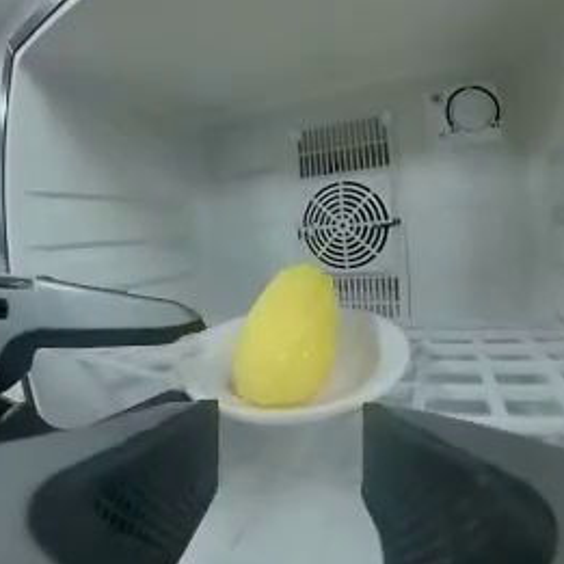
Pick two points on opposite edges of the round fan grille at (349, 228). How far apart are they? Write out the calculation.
Real size ≈ 8.3 cm
Edges: (315, 194), (378, 257)
Size in pixels = √((378 - 315)² + (257 - 194)²) = 89 px
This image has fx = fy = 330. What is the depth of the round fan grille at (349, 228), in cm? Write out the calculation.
Distance = focal length · real size / size in pixels = 330 · 8.3 / 89 = 30.8 cm
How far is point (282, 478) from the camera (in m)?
0.287
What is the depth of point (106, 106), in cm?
25.8
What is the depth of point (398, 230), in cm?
28.0
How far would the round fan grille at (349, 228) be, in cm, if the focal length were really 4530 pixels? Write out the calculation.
Distance = focal length · real size / size in pixels = 4530 · 8.3 / 89 = 422.5 cm
